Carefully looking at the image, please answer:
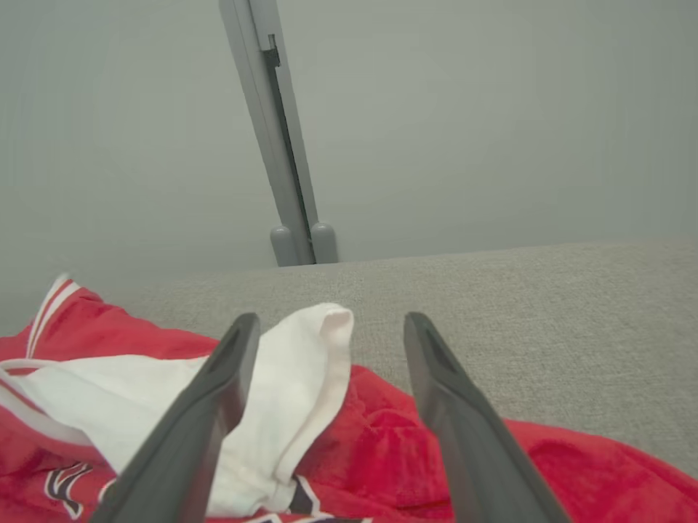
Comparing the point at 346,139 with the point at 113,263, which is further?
the point at 113,263

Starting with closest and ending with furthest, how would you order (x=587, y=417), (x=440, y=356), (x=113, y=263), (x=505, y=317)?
(x=440, y=356), (x=587, y=417), (x=505, y=317), (x=113, y=263)

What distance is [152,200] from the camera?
22.65 inches

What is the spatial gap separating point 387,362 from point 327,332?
0.265 ft

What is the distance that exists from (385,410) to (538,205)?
516mm

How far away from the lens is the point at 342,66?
1.531ft

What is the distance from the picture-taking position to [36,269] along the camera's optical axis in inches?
26.01

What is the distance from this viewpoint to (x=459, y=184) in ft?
1.80

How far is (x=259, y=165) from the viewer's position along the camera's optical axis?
542mm

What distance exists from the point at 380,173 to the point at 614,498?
47.4cm

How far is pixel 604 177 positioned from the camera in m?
0.54

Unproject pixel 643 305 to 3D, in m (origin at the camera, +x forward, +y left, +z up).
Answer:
(0.215, -0.172, -0.026)

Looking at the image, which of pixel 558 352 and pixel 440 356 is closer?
pixel 440 356

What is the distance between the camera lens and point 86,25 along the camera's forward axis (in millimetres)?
440

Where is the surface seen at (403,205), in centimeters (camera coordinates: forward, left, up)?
(57.0, -8.4, 8.6)

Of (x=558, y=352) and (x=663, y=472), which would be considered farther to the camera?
(x=558, y=352)

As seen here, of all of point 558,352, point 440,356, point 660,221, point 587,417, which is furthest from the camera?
point 660,221

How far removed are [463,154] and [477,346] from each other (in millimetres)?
391

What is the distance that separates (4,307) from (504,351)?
41.4cm

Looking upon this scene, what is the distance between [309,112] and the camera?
1.631 feet

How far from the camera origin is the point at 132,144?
0.52m

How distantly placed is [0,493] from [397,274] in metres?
0.25

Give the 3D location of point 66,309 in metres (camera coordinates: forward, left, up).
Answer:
(0.193, 0.163, -0.027)
